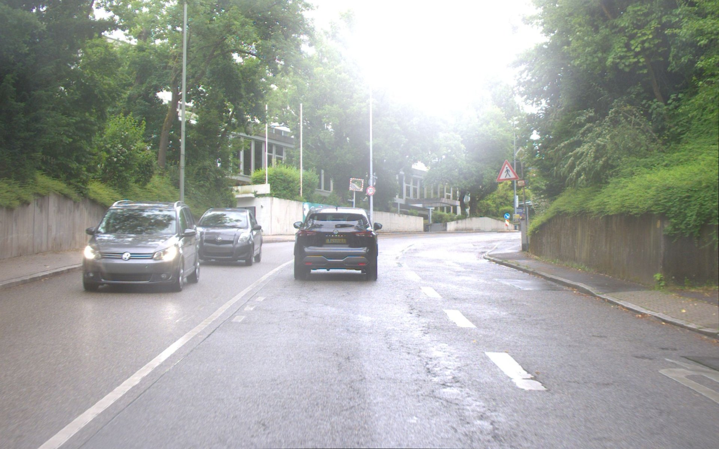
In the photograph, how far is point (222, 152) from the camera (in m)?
65.3

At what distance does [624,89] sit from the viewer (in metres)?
31.9

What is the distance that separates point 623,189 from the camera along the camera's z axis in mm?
27991

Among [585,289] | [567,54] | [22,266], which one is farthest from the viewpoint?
[567,54]

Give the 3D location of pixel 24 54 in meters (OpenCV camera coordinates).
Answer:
(-7.86, -3.88, 30.33)

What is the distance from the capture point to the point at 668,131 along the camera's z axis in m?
30.5

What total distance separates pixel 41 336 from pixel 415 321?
17.1ft

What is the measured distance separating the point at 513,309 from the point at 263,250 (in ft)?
50.1

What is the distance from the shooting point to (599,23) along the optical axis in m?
32.5

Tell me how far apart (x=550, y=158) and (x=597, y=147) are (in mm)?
8890

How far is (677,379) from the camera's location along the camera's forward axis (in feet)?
38.4

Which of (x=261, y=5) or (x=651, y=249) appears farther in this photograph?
(x=261, y=5)

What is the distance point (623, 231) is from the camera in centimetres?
2934

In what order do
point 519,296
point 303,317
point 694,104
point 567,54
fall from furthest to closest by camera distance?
point 567,54 → point 694,104 → point 519,296 → point 303,317

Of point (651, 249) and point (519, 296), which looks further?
point (651, 249)

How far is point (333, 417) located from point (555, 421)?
1.60 m

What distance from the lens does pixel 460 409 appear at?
979 cm

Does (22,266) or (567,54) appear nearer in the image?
(22,266)

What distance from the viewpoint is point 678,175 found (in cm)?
2514

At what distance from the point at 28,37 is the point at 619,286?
15.1 m

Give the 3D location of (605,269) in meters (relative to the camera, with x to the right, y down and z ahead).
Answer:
(5.90, 1.18, 30.43)

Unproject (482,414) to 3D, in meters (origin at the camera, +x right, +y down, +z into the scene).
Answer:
(0.94, 1.45, 9.61)

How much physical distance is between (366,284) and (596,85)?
10186 millimetres
